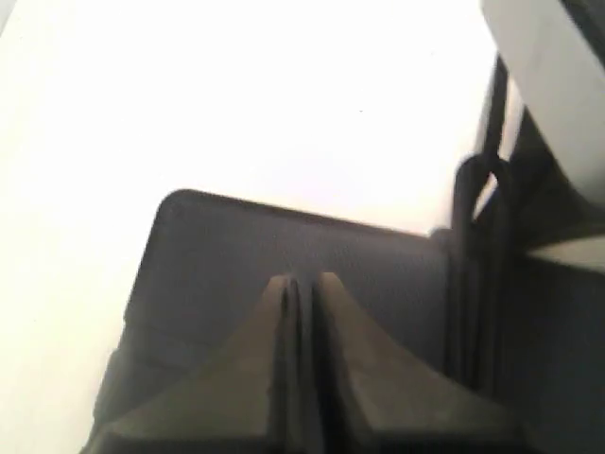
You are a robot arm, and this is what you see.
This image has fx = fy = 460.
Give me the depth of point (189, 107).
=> 289 millimeters
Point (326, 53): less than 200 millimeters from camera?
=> nope
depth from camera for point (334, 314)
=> 91 millimeters
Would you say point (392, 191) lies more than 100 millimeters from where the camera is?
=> yep
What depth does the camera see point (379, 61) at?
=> 266 millimeters
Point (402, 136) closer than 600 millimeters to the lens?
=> yep
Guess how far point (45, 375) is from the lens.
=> 261 millimeters
